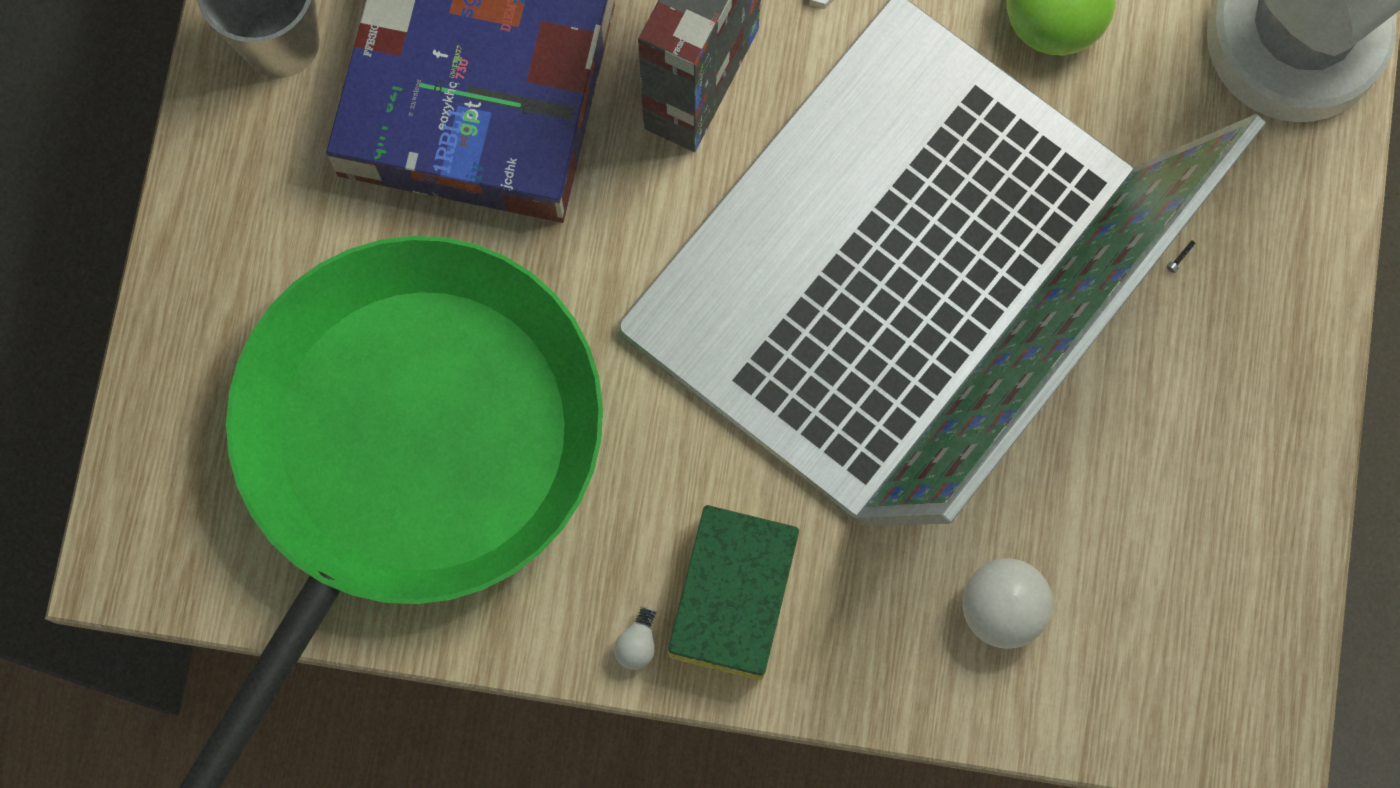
how far away is the laptop near <913, 270> from the camera in this shot
Measure in m.
1.46m
What is the depth value of the pan near <403, 438> in m?
1.45m
Could you estimate how far the box near <691, 63> is from the camera in m?
1.33m
What is the depth value of the bolt near <1181, 256> in m?
1.47m
i need the depth for point <687, 637>
Measure in m.
1.38m
How much deeper does point <686, 732> sit in the image than point <446, 387> in m?
0.88m
what is distance between point <446, 387> and point <687, 637>
Measure in m.
0.23m
